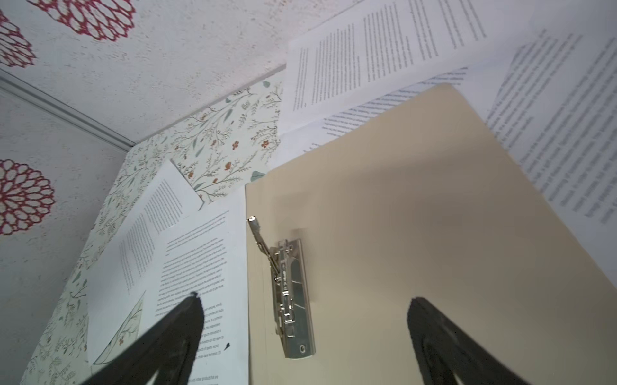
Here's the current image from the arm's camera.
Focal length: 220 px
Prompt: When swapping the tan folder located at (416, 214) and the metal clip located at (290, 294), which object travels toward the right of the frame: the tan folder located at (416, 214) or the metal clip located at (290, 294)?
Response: The metal clip

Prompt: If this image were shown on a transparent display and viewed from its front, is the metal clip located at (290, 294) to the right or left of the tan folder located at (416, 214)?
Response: Left

